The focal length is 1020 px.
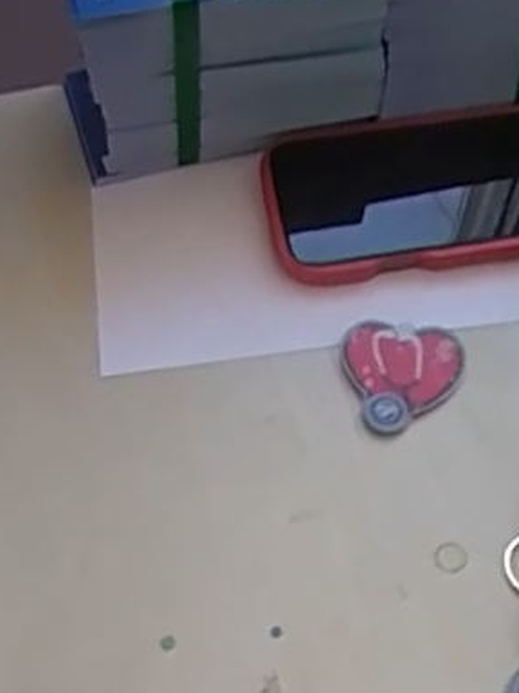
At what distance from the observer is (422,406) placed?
433mm

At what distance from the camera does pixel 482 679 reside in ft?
1.213

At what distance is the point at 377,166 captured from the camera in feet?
1.811

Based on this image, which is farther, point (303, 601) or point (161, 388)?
point (161, 388)

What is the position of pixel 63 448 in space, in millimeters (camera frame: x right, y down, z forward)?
(-80, 41, 428)

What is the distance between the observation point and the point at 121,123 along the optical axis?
0.475 metres

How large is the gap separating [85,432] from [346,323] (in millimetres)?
122

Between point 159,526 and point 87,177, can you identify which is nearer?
point 159,526

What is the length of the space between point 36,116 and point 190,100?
3.62 inches

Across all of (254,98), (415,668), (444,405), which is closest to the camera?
(415,668)

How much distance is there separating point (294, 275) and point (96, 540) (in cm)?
14.7

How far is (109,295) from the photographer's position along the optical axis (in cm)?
46.9

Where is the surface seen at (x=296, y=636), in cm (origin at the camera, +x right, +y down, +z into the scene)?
(1.4, 10.3, 38.3)

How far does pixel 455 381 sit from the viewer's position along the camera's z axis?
44.0cm

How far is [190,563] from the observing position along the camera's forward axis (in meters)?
0.398

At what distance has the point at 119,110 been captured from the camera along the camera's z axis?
46.7cm

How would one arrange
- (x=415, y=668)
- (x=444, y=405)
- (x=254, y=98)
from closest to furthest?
(x=415, y=668) → (x=444, y=405) → (x=254, y=98)

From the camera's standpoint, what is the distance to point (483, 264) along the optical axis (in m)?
0.473

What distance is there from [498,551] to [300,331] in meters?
0.126

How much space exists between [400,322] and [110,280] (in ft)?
0.441

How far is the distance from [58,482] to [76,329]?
2.90 inches

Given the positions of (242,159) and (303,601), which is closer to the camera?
(303,601)

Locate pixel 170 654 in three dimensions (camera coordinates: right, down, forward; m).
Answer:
(-0.031, 0.108, 0.380)
